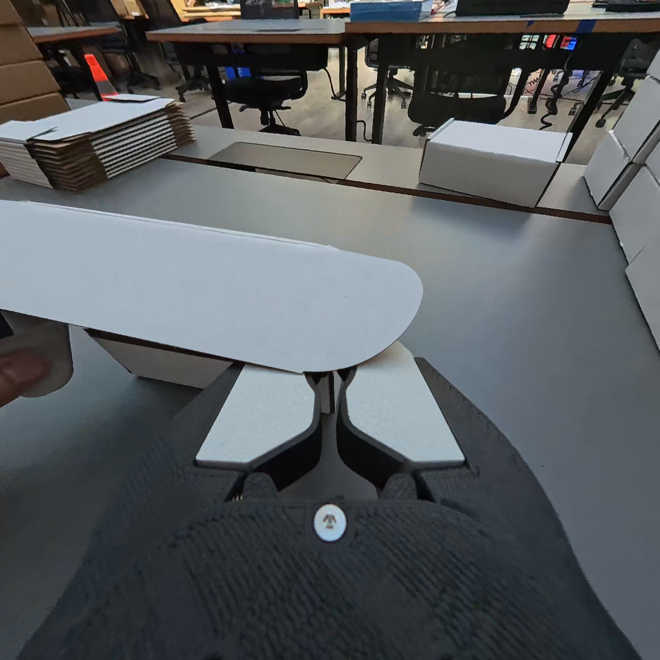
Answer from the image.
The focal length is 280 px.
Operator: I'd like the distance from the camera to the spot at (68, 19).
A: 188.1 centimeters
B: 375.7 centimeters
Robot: B
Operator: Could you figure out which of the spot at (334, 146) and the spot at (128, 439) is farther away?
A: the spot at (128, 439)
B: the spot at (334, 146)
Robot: B
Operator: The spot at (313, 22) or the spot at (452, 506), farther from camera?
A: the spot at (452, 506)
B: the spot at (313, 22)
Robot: B
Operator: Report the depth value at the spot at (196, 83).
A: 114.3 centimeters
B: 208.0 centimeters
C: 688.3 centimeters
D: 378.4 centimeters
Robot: D
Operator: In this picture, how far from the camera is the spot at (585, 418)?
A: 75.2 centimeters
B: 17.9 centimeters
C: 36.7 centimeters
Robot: B
